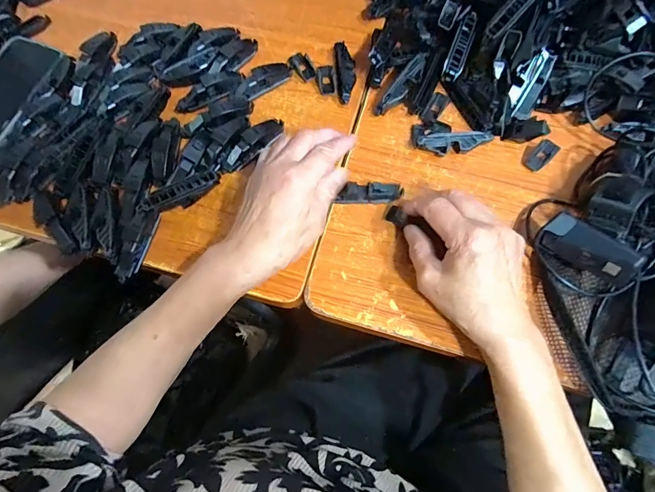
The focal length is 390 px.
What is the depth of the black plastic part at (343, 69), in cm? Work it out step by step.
Endpoints: (343, 42), (347, 103)
Real size ≈ 6.9 cm
Apparent size = √((347 − 343)² + (103 − 42)²) = 61 px
Depth = focal length × real size / apparent size = 390 × 6.9 / 61 = 44.1 cm
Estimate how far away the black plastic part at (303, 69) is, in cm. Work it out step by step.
Endpoints: (294, 54), (312, 79)
Real size ≈ 3.6 cm
Apparent size = √((312 − 294)² + (79 − 54)²) = 31 px
Depth = focal length × real size / apparent size = 390 × 3.6 / 31 = 45.3 cm
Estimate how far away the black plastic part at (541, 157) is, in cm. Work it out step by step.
Endpoints: (526, 168), (553, 142)
Real size ≈ 3.9 cm
Apparent size = √((553 − 526)² + (168 − 142)²) = 37 px
Depth = focal length × real size / apparent size = 390 × 3.9 / 37 = 41.1 cm
